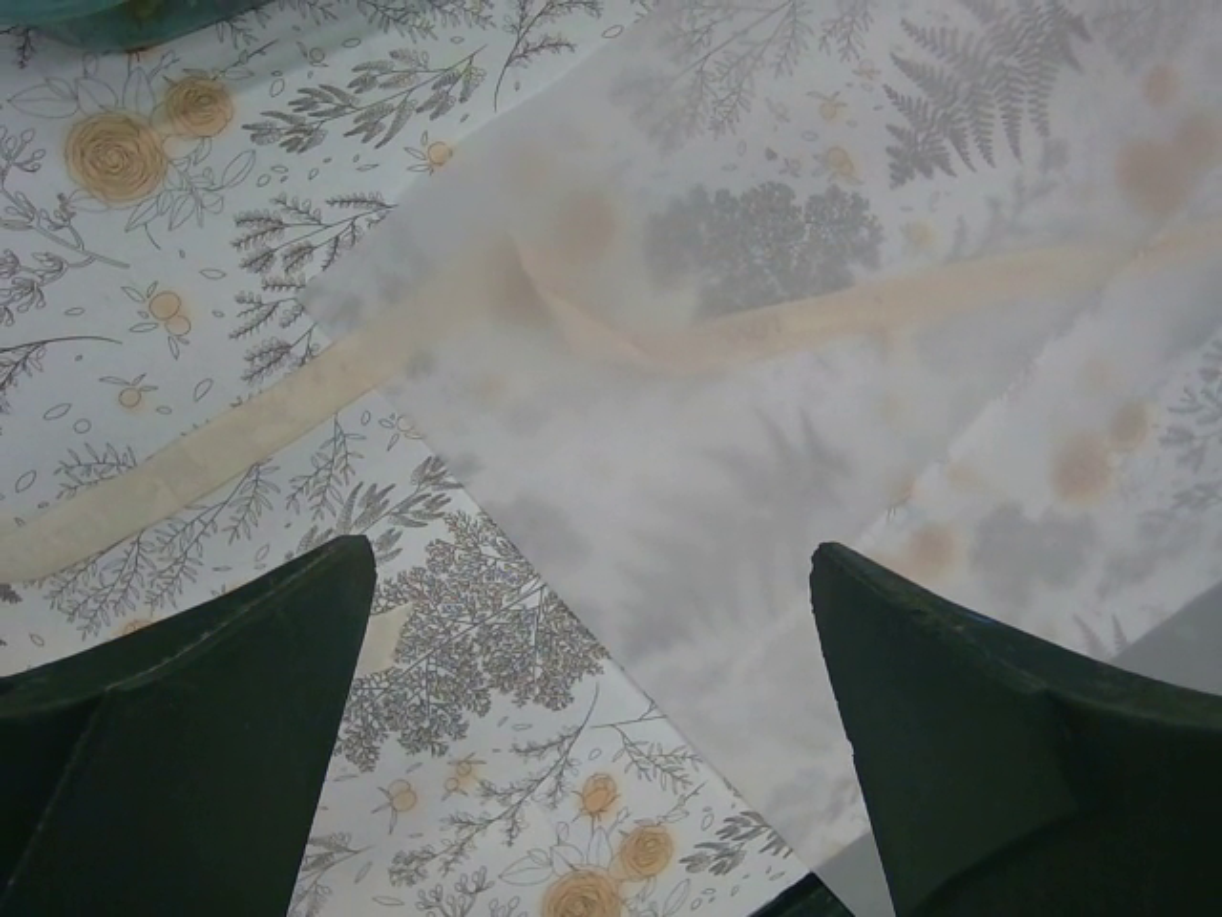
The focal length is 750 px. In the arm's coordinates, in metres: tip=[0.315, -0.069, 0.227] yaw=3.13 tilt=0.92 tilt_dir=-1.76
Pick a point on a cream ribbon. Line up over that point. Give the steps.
Cream ribbon: at (455, 300)
Spot straight below the gripper: (494, 513)
Error right in the picture ≈ -0.019 m
Error up in the picture ≈ 0.099 m
Picture right, in the arm's axes = (cos(yaw), sin(yaw)) = (cos(3.13), sin(3.13)) = (-1.000, 0.012)
Picture up, in the arm's axes = (-sin(yaw), cos(yaw)) = (-0.012, -1.000)
Move = error right × picture right + error up × picture up = -0.019 × (-1.000, 0.012) + 0.099 × (-0.012, -1.000) = (0.018, -0.099) m
Goal = tip + move = (0.315, -0.069) + (0.018, -0.099) = (0.333, -0.168) m
Length of the move = √(0.018² + (-0.099)²) = 0.101 m
Lined up already (within 0.02 m)? 0.101 ≥ 0.02, so no
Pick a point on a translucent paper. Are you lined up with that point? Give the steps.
Translucent paper: at (854, 272)
Spot straight below the gripper: (494, 513)
Error right in the picture ≈ 0.185 m
Error up in the picture ≈ 0.125 m
Picture right, in the arm's axes = (cos(yaw), sin(yaw)) = (cos(3.13), sin(3.13)) = (-1.000, 0.012)
Picture up, in the arm's axes = (-sin(yaw), cos(yaw)) = (-0.012, -1.000)
Move = error right × picture right + error up × picture up = 0.185 × (-1.000, 0.012) + 0.125 × (-0.012, -1.000) = (-0.186, -0.123) m
Goal = tip + move = (0.315, -0.069) + (-0.186, -0.123) = (0.129, -0.192) m
Length of the move = √((-0.186)² + (-0.123)²) = 0.223 m
Lined up (within 0.02 m)? 0.223 ≥ 0.02, so no
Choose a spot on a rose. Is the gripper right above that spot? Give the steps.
Rose: at (111, 151)
Spot straight below the gripper: (494, 513)
Error right in the picture ≈ -0.166 m
Error up in the picture ≈ 0.155 m
Picture right, in the arm's axes = (cos(yaw), sin(yaw)) = (cos(3.13), sin(3.13)) = (-1.000, 0.012)
Picture up, in the arm's axes = (-sin(yaw), cos(yaw)) = (-0.012, -1.000)
Move = error right × picture right + error up × picture up = -0.166 × (-1.000, 0.012) + 0.155 × (-0.012, -1.000) = (0.164, -0.157) m
Goal = tip + move = (0.315, -0.069) + (0.164, -0.157) = (0.479, -0.226) m
Length of the move = √(0.164² + (-0.157)²) = 0.227 m
Lined up (within 0.02 m)? 0.227 ≥ 0.02, so no
